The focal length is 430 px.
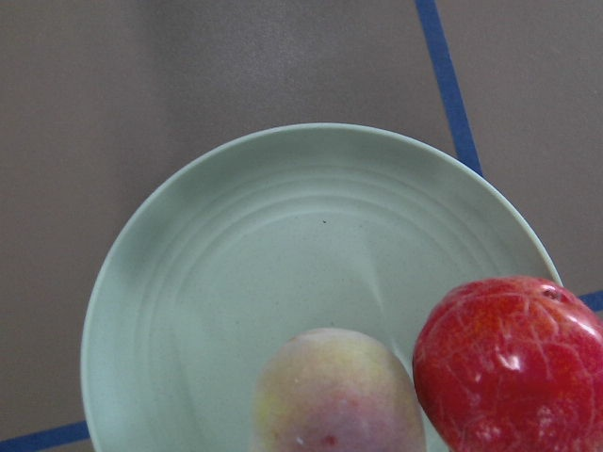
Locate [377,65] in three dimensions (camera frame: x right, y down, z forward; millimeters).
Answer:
(40, -85, 233)

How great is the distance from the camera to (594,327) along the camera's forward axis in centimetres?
15.6

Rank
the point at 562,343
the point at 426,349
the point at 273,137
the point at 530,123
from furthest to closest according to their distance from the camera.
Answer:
the point at 530,123
the point at 273,137
the point at 426,349
the point at 562,343

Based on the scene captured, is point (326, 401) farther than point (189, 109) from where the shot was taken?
No

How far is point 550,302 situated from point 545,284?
0.012 m

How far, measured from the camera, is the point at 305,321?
0.224 meters

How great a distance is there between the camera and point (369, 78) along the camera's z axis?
23.3cm

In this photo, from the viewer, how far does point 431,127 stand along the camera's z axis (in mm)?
231

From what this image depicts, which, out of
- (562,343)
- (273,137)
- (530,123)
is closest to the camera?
(562,343)

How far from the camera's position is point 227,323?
0.735 feet

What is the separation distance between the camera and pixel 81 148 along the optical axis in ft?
0.776

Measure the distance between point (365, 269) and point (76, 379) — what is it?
16.6cm

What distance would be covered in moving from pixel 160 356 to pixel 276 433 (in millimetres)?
86

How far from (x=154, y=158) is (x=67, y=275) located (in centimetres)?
7.9

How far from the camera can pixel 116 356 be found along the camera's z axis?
8.40 inches

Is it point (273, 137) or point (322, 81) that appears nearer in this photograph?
point (273, 137)

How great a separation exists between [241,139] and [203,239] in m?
0.055

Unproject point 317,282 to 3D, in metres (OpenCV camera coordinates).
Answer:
(0.008, 0.030, 0.224)

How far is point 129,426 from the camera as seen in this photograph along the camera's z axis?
21.4cm

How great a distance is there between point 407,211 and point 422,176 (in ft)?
0.062

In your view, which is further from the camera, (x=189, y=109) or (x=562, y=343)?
(x=189, y=109)

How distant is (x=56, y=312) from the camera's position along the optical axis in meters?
0.235

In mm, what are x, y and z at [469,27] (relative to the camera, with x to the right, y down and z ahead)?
(90, -105, 232)
